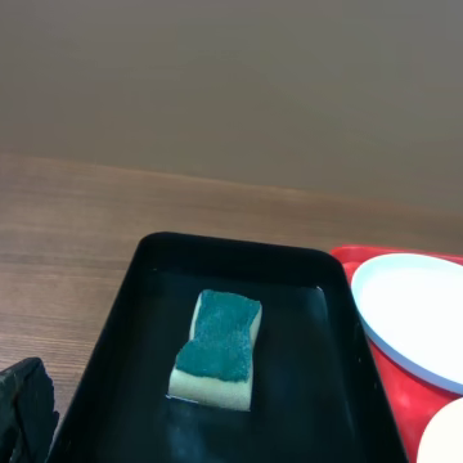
Input: Forward gap along the gripper's axis between gripper tips and the green-and-yellow sponge at (219, 347) (mm)? Format: JSON
Output: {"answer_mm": 154}
Input: Tell me how far the end effector's fingertips are from the black tray at (125, 372). Measure in mm. Format: JSON
Output: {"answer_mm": 228}
Input: Lateral offset direction of the green-and-yellow sponge at (219, 347) relative to the TCP: left or right? Format: JSON
Output: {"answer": "left"}
